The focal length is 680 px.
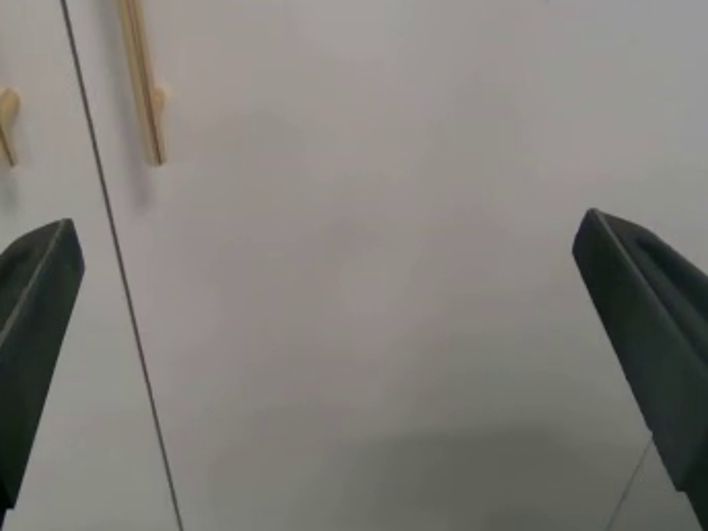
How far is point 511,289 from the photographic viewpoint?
1.567 feet

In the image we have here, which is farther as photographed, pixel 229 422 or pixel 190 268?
pixel 229 422

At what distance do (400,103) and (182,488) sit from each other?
42.6cm

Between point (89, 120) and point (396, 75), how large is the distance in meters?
0.176

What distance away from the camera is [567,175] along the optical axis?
1.380 ft

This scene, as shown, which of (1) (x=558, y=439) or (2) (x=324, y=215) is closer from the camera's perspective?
(2) (x=324, y=215)

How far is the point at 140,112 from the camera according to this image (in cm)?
34.6

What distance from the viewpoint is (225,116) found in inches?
14.81

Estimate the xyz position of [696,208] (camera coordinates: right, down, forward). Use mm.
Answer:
(213, -35, 444)

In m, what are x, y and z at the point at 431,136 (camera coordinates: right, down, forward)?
(0.043, -0.074, 0.396)

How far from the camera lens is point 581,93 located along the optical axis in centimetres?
38.6

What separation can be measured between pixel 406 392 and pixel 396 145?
0.225 metres

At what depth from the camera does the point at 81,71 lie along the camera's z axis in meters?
0.352

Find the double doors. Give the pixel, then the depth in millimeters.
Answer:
[451,301], 481 millimeters

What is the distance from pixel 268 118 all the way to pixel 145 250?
12.8 centimetres

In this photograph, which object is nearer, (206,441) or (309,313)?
(309,313)

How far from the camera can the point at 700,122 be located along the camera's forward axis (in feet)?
1.327

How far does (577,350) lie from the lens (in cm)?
52.3
